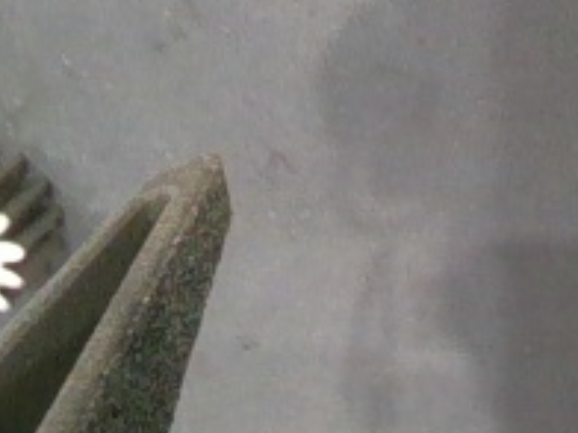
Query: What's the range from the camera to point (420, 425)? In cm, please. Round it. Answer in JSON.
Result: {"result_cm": 33}
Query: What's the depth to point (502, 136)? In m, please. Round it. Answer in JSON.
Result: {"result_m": 0.29}
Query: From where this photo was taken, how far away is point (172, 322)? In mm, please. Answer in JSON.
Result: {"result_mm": 113}
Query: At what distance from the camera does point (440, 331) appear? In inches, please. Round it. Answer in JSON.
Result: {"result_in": 12}
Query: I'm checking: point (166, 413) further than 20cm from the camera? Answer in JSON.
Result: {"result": false}
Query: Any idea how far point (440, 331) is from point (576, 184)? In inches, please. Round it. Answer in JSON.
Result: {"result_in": 3}
